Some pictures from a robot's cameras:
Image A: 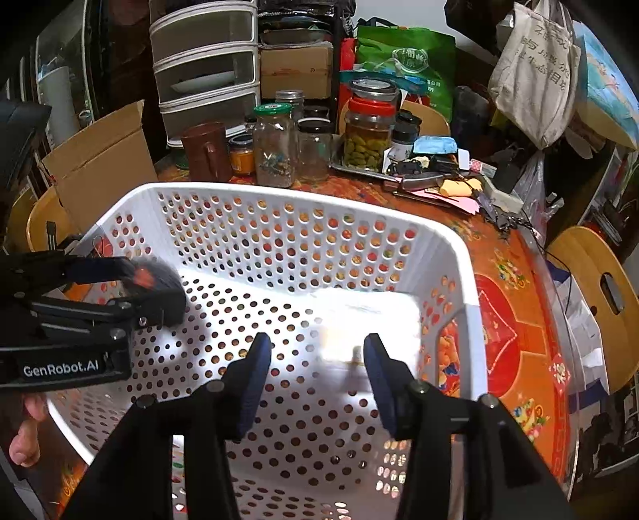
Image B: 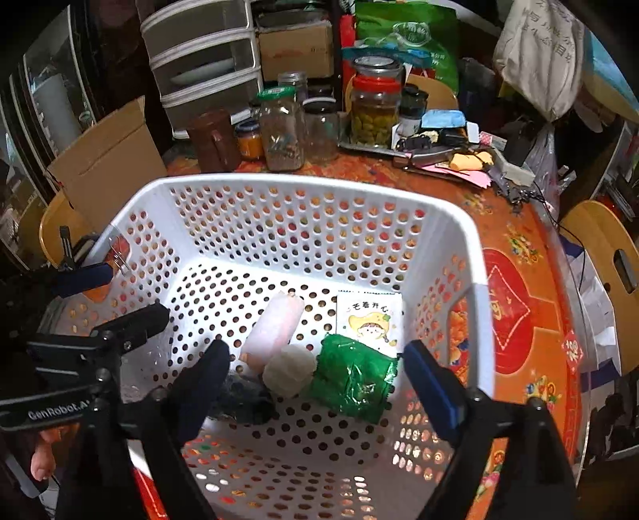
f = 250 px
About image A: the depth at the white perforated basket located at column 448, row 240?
150mm.
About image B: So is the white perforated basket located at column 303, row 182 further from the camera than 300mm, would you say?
No.
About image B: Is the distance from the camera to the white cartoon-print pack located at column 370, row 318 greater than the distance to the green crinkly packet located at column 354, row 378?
Yes.
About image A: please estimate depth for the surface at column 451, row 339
234mm.
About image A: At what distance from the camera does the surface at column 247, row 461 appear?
148mm.
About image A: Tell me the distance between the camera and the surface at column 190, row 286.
254mm.
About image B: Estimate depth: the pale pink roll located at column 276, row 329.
207mm.
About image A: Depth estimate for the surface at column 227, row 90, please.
357mm.
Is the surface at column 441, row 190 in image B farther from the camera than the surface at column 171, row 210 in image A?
Yes.
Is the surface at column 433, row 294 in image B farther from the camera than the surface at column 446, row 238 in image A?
Yes.
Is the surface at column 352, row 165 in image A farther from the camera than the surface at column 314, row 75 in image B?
No.
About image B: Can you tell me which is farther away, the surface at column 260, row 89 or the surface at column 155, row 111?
The surface at column 155, row 111.
